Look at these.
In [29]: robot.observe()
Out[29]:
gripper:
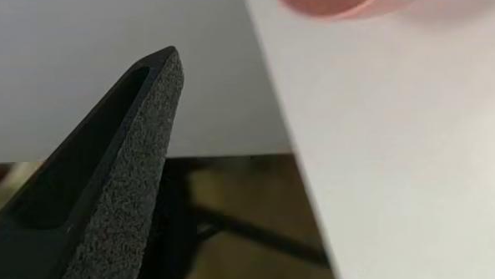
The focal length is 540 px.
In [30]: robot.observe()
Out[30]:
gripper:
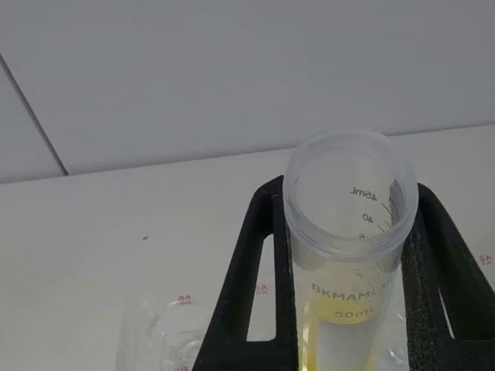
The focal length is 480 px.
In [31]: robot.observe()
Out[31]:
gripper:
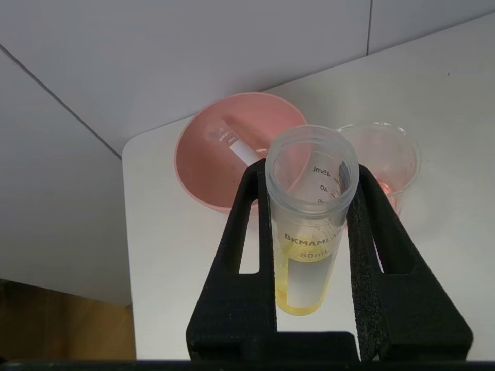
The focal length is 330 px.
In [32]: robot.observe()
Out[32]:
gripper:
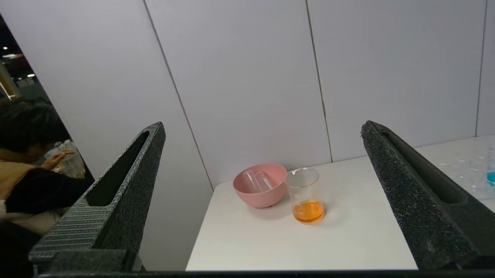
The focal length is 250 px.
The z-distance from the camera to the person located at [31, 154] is 97 centimeters.
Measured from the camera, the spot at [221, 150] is 80 centimeters away.
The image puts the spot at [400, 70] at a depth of 65 centimeters.
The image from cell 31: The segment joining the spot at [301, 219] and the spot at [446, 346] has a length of 5 centimeters.
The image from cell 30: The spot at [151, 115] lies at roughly 39 centimeters from the camera.
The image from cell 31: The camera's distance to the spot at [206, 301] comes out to 7 centimeters.
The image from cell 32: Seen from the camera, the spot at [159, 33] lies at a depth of 67 centimeters.
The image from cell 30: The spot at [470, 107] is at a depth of 39 centimeters.
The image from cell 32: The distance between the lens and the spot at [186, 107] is 75 centimeters.
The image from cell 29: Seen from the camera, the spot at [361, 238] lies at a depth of 38 centimeters.
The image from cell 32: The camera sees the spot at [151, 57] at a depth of 69 centimeters.
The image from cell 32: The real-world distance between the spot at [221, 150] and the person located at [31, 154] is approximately 79 centimeters.
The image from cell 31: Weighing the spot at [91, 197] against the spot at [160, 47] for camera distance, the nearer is the spot at [160, 47].
